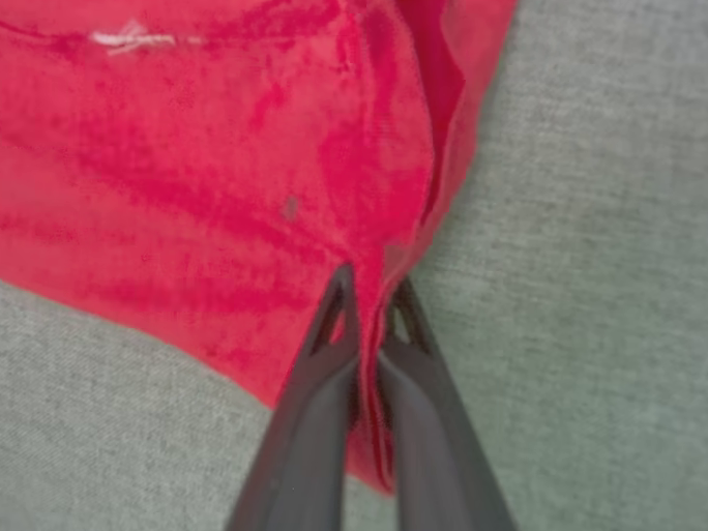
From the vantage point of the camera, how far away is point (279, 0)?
0.351 feet

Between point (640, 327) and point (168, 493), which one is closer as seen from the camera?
point (640, 327)

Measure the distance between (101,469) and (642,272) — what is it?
135 millimetres

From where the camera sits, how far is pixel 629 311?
0.100m

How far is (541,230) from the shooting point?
102 mm

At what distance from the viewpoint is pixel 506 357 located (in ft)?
0.348

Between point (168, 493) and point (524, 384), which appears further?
point (168, 493)

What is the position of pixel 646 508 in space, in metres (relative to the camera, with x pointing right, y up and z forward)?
(0.060, -0.050, 0.102)

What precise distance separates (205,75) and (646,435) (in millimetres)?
122

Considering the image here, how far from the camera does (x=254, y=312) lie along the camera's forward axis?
11.5 centimetres

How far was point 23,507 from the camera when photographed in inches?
5.46

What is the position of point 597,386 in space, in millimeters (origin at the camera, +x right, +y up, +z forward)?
(50, -25, 103)

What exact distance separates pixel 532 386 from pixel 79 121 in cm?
12.1

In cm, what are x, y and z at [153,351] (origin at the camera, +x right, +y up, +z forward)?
(-4.8, -2.0, 12.3)

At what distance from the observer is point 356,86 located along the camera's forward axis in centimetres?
10.4

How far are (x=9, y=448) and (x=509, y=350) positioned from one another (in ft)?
0.437

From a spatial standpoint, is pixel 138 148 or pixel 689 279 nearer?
pixel 689 279

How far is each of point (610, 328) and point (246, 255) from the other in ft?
0.257

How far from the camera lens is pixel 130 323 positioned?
4.87 inches

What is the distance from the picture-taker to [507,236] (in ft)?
0.340

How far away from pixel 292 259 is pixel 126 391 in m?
0.056
